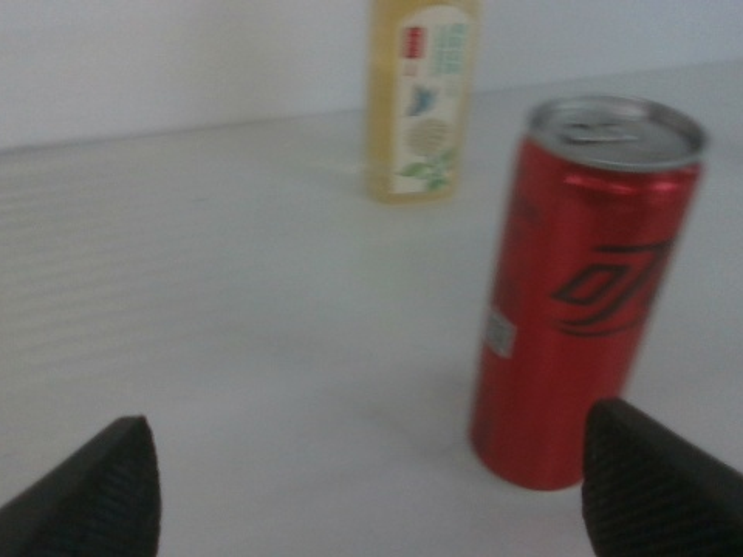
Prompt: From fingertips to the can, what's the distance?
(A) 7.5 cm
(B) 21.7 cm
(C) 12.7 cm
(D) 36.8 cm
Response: (C) 12.7 cm

